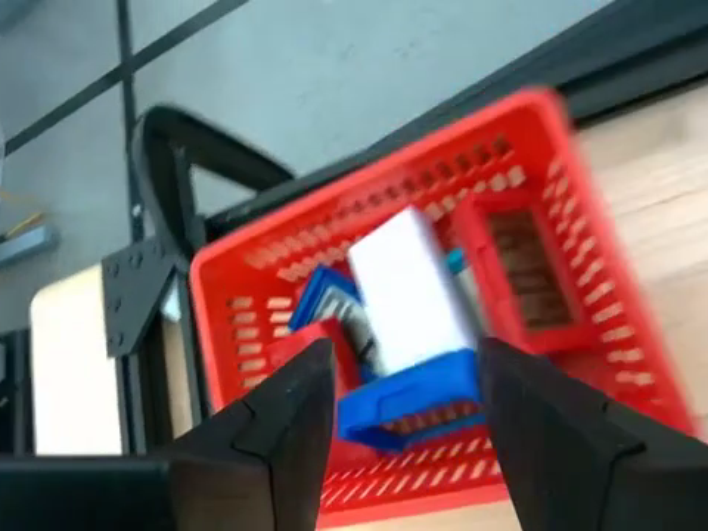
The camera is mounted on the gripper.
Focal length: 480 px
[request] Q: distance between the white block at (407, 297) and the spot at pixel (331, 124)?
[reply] 91.6 cm
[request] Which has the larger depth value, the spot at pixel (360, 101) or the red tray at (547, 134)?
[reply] The spot at pixel (360, 101)
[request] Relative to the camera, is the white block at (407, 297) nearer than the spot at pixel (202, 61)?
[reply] Yes
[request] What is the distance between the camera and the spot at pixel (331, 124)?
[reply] 103.0 cm
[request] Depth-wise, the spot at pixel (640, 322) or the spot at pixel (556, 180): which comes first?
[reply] The spot at pixel (640, 322)
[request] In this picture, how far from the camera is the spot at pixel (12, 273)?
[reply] 165.6 cm
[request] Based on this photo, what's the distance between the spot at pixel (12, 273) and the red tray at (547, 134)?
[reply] 196.3 cm
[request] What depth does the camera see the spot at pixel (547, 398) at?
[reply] 7.4 cm
